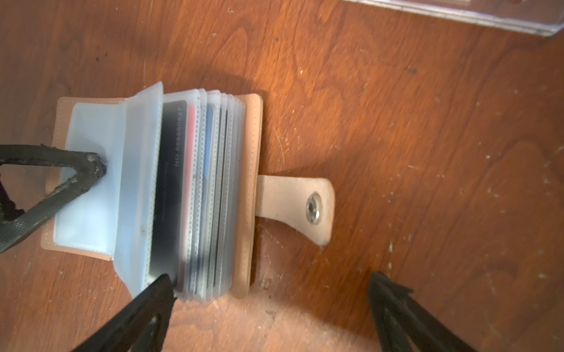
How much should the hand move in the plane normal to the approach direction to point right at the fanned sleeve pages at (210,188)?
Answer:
3.0 centimetres to the left, 4.0 centimetres up
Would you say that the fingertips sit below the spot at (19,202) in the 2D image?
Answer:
yes
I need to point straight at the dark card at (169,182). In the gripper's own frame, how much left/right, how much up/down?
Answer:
4.8 centimetres to the left, 4.3 centimetres up
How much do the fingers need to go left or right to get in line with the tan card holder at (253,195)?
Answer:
1.1 centimetres to the left
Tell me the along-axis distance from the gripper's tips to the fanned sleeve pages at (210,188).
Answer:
1.7 centimetres
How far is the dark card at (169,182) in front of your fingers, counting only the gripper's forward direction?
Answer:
1.7 centimetres
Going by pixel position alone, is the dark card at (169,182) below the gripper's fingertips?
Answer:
no
